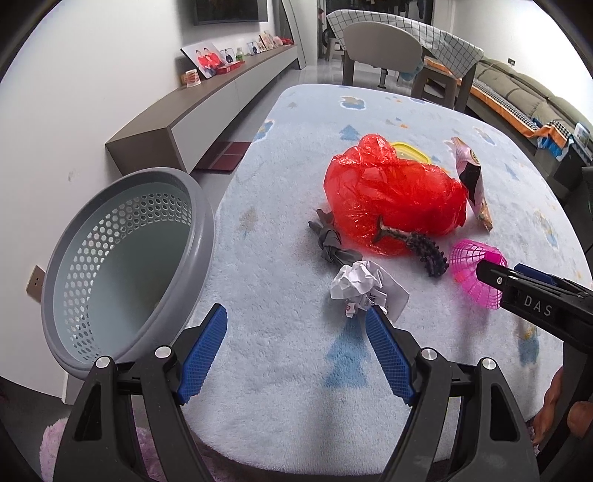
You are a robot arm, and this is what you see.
What is the depth value of the surface at (382, 103)?
Answer:
15.9 inches
Give a pixel on a knotted grey rag, and its distance along the optical axis in inches.
Answer:
(330, 241), 6.8 inches
How far away does the crumpled red plastic bag at (389, 193) sit from the point where this was shot?
Answer:
7.1 inches
Locate the pale blue fleece-covered table with one point.
Answer:
(289, 208)
